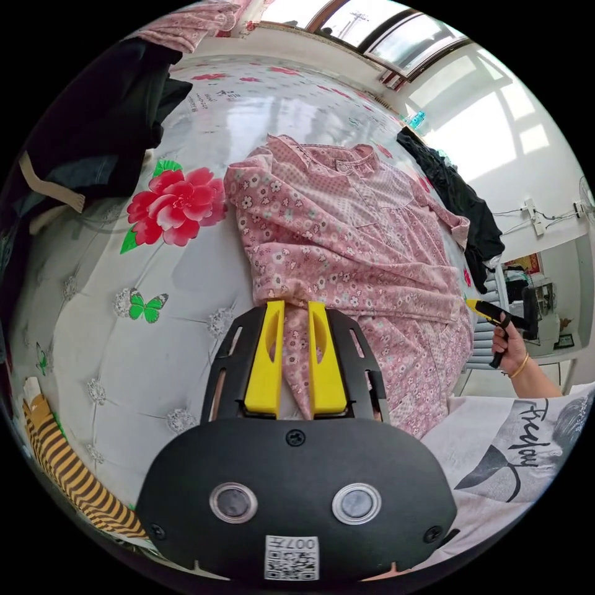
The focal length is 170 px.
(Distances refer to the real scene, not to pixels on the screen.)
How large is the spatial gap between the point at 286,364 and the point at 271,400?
10.6 cm

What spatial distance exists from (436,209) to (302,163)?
0.447 metres

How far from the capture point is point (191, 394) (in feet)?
0.452

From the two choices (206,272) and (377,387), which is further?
(206,272)

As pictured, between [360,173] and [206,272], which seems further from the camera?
[360,173]

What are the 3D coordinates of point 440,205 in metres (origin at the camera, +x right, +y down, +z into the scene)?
(0.441, -0.302, 0.385)

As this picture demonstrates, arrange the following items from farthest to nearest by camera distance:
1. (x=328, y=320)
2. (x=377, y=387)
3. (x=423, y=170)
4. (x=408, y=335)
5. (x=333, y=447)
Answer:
(x=423, y=170) → (x=408, y=335) → (x=328, y=320) → (x=377, y=387) → (x=333, y=447)

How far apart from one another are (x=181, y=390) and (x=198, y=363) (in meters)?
0.035

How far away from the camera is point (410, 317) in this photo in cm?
24.4

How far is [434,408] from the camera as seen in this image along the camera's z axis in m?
0.238

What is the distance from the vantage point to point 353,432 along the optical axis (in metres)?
0.047

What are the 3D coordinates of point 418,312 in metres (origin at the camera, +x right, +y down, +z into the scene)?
(0.202, 0.018, 0.254)

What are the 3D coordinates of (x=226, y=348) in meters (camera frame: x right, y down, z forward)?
(-0.037, 0.023, 0.082)

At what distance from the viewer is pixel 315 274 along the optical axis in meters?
0.189

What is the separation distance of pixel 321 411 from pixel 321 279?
150 mm

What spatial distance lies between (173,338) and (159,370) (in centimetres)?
3.7

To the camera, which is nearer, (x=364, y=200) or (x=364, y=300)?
(x=364, y=300)

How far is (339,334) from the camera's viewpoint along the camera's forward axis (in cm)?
9.2

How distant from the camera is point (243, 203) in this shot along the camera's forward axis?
0.166 meters

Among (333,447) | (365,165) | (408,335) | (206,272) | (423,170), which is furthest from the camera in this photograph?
(423,170)

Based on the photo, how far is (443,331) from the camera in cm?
28.8

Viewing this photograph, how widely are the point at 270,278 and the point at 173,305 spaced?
0.339 ft

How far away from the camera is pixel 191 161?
0.176 metres
